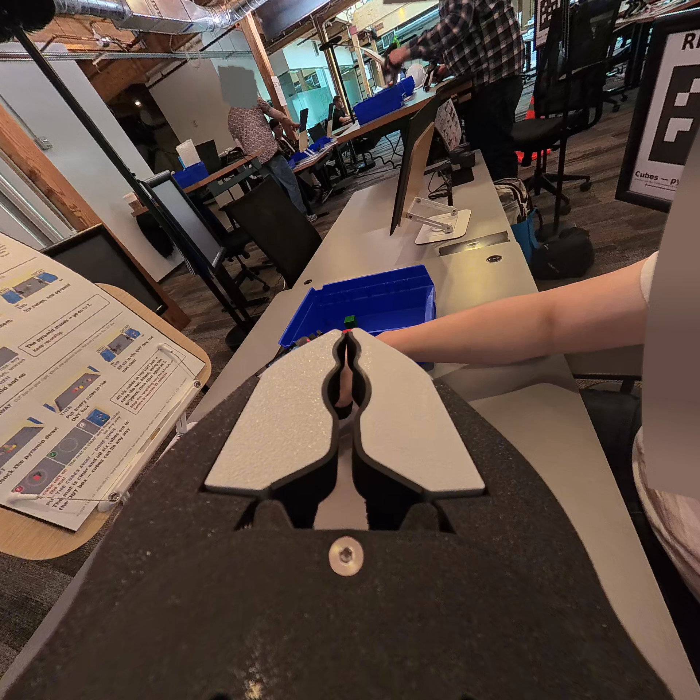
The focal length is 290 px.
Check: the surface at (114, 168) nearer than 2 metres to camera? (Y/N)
N

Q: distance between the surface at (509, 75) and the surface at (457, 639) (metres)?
The distance from the surface at (509, 75) to the surface at (457, 639) is 2.32 metres.

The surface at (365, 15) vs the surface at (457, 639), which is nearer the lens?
Of the surface at (365, 15) and the surface at (457, 639), the camera is closer to the surface at (457, 639).

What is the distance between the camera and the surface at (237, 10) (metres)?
The range from the camera to the surface at (237, 10) is 4.43 metres.

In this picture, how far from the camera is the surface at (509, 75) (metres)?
The camera sees the surface at (509, 75) at a depth of 1.58 metres.

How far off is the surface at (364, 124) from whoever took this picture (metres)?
The camera sees the surface at (364, 124) at a depth of 1.75 metres.

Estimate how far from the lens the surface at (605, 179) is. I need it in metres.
The distance between the lens and the surface at (605, 179) is 2.27 metres.

